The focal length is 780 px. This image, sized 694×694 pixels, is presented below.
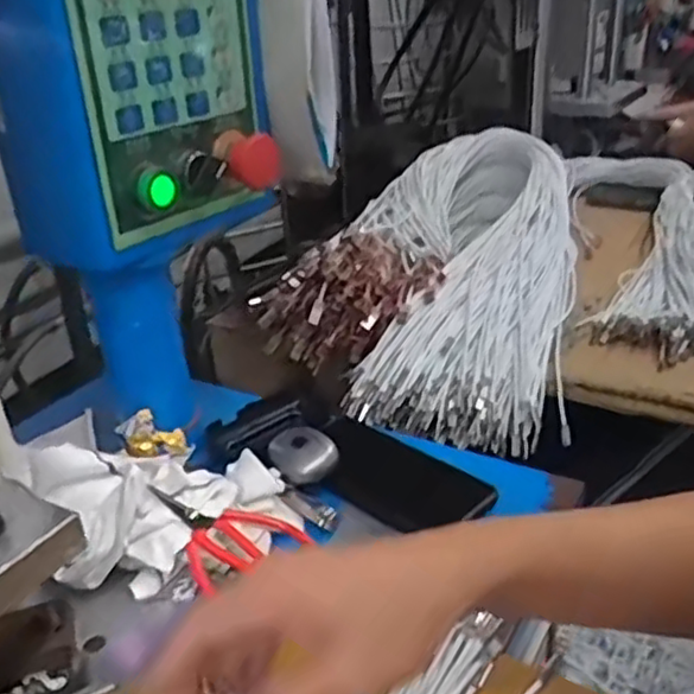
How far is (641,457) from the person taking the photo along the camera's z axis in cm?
73.0

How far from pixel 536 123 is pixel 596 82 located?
16.7 centimetres

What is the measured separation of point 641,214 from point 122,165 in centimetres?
90.3

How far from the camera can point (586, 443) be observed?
2.468 feet

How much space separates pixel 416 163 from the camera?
3.415ft

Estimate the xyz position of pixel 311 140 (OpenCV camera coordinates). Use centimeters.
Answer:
(-2.6, -15.4, 59.3)

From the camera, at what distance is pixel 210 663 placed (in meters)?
0.337

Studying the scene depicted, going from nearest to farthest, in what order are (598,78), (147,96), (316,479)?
(147,96), (316,479), (598,78)

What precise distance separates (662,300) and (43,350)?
1.457 m

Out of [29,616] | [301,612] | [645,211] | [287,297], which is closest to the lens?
[301,612]

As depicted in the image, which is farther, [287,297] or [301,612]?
[287,297]

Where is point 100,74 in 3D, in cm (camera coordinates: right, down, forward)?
(-14.3, -15.8, 47.1)

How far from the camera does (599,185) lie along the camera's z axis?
120.7 cm

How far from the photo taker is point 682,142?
1286 millimetres

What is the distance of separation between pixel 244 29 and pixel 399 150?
0.738 m

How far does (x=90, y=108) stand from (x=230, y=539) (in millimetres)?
281

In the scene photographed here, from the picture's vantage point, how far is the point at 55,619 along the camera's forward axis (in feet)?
1.488

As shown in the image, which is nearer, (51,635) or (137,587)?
(51,635)

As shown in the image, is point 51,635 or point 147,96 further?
point 147,96

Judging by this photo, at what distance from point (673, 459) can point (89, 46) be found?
594mm

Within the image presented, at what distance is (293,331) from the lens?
0.883 metres

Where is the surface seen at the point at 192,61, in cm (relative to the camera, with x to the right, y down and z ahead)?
(-10.0, -18.6, 52.7)

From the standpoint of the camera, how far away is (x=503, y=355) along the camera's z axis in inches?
31.06
